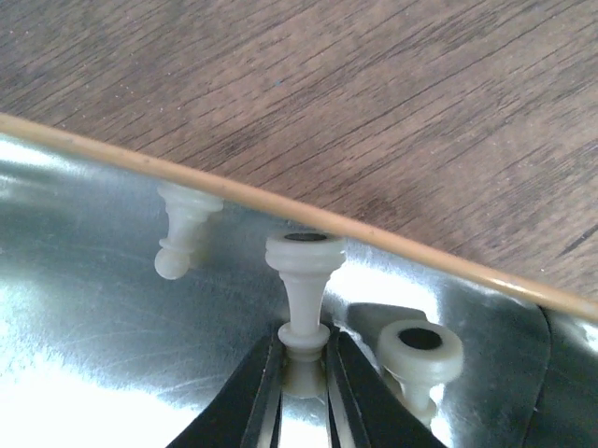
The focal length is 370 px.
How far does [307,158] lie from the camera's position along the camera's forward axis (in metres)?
0.102

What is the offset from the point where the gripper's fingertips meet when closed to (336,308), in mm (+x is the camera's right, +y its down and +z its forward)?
(9, -11, 6)

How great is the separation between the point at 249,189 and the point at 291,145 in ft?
0.055

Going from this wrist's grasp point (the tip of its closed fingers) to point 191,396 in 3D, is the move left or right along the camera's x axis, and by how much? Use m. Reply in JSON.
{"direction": "left", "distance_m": 0.032}

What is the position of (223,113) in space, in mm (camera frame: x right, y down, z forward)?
(-20, -31, 101)

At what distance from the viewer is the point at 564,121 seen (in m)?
0.101

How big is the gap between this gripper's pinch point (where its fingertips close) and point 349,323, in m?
0.016

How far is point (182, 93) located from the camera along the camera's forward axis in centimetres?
10.1

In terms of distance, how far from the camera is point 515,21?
0.100 m

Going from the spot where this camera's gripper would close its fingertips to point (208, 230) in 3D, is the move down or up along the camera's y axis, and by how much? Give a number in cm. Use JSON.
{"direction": "up", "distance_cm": 3.3}

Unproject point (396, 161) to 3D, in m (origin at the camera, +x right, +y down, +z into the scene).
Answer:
(0.028, -0.017, 0.101)

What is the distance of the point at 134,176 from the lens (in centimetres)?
9.9

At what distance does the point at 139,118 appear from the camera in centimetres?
10.1

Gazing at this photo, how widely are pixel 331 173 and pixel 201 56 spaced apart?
49 mm

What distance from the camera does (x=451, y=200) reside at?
4.00 inches

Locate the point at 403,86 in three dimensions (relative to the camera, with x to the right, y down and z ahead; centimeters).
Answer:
(2.9, -3.8, 10.1)

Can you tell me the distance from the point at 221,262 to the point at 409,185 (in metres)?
0.056

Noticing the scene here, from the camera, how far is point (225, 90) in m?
0.101

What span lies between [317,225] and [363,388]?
0.046 metres

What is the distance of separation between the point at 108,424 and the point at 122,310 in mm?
33

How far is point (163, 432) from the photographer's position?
10.3 centimetres
